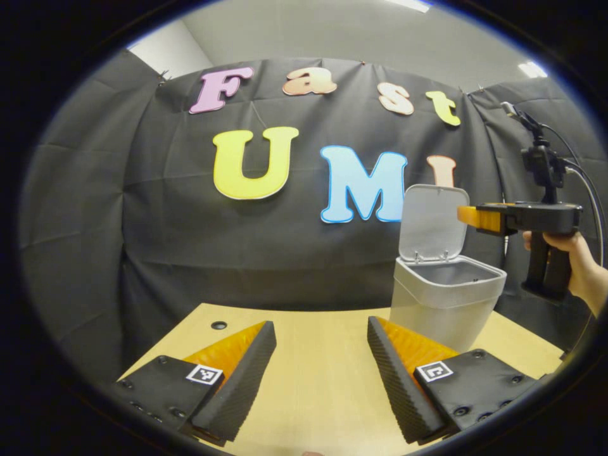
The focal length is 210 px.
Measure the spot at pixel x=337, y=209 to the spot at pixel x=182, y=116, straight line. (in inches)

37.8in

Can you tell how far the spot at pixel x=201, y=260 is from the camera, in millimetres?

778mm

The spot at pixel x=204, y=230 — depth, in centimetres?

77.1cm

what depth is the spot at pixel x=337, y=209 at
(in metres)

0.762m

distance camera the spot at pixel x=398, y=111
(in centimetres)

74.9cm

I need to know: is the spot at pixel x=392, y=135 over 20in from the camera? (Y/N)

Y

